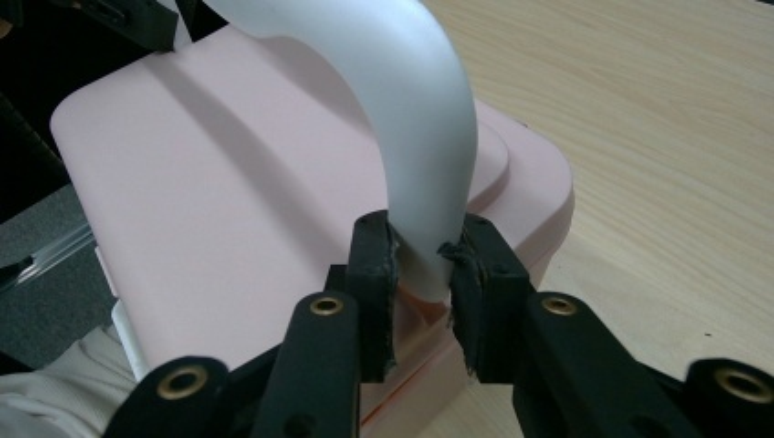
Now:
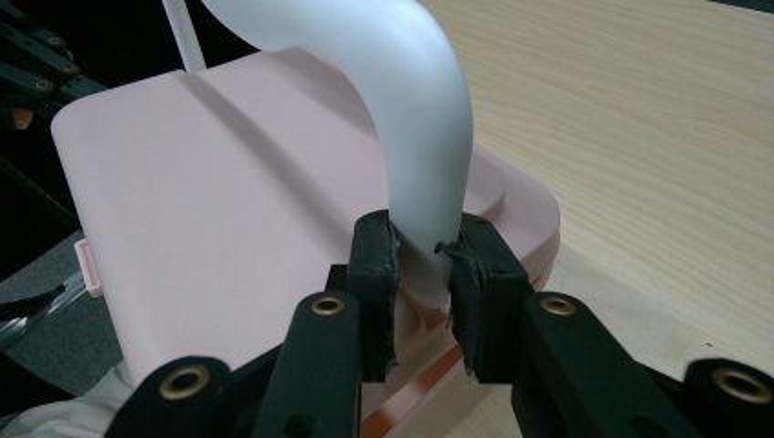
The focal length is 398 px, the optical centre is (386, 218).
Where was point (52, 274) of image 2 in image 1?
[19, 246]
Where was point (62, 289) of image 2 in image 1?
[30, 261]
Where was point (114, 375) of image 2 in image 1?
[77, 348]
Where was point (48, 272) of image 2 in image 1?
[15, 244]
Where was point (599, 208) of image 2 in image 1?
[600, 193]
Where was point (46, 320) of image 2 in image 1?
[12, 293]
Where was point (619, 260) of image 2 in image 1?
[619, 245]
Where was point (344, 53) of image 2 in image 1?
moved
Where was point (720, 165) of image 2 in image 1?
[724, 154]
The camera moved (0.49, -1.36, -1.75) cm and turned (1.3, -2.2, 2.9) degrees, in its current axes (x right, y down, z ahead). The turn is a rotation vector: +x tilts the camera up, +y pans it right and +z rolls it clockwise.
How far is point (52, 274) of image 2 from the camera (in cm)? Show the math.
Match in image 1: (19, 246)
Lens distortion: small
With the camera's turn undone = (19, 246) rotated by (-1.3, 2.2, -2.9) degrees = (48, 272)
Parallax in x = 48 - 52 = -4 px, too small to triangulate
Depth: about 131.4 cm
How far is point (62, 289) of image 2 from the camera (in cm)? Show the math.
Match in image 1: (30, 261)
Lens distortion: small
With the camera's turn undone = (30, 261) rotated by (-1.3, 2.2, -2.9) degrees = (58, 286)
Parallax in x = 58 - 62 = -4 px, too small to triangulate
Depth: about 125.8 cm
